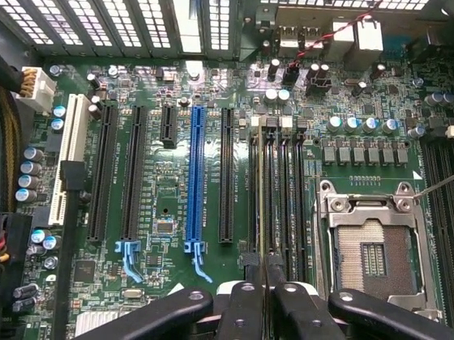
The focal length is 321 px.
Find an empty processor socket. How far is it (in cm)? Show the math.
Position in the image: (372, 255)
Edges: (338, 262), (411, 257)
Size in the image = sqrt((411 - 338)^2 + (262 - 257)^2) = 73 px
Actual size ≈ 4.9 cm
Depth = focal length * actual size / size in the image = 321 * 4.9 / 73 = 21.5 cm
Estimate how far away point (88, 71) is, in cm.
23.2
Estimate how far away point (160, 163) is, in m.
0.22
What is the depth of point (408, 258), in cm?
20.5
